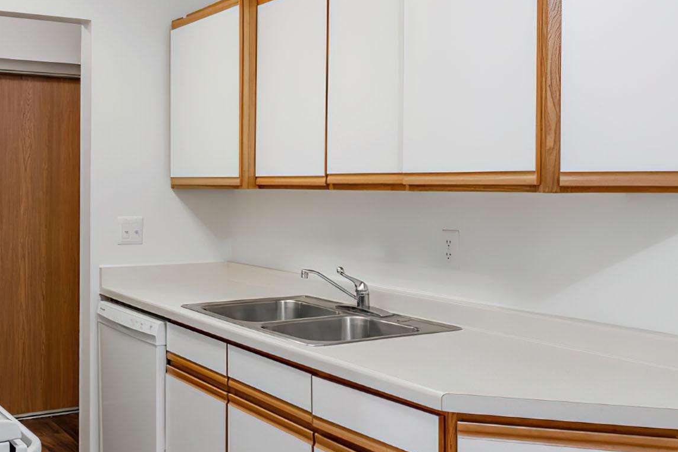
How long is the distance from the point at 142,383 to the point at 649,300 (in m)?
1.78

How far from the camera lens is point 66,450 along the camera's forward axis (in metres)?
3.88

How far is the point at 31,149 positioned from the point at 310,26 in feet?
7.20

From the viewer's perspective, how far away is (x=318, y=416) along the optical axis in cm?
205

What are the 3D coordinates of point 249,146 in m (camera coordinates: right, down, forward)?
(-0.36, -0.31, 3.09)

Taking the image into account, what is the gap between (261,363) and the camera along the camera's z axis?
7.46 feet

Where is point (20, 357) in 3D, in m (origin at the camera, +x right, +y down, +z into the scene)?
(-1.79, 0.74, 4.25)

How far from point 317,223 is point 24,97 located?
2026 millimetres

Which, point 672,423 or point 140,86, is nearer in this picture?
point 672,423

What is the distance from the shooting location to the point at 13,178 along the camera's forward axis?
13.7ft

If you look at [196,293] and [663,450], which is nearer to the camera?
[663,450]

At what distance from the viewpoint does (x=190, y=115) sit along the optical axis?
134 inches

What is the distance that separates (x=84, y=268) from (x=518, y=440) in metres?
2.33

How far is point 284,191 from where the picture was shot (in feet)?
11.3

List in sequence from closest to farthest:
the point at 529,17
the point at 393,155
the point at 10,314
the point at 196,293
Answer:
the point at 529,17 → the point at 393,155 → the point at 196,293 → the point at 10,314

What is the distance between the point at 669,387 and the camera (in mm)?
1749

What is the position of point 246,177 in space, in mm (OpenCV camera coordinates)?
(-371, -194, 3117)

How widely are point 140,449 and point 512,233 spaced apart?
62.9 inches

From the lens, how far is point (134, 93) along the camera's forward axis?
138 inches

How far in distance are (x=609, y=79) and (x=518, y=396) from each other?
77 centimetres

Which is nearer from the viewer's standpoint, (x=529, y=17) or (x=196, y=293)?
(x=529, y=17)

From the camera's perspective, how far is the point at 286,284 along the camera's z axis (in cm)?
326

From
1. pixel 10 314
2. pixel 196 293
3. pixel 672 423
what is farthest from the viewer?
pixel 10 314
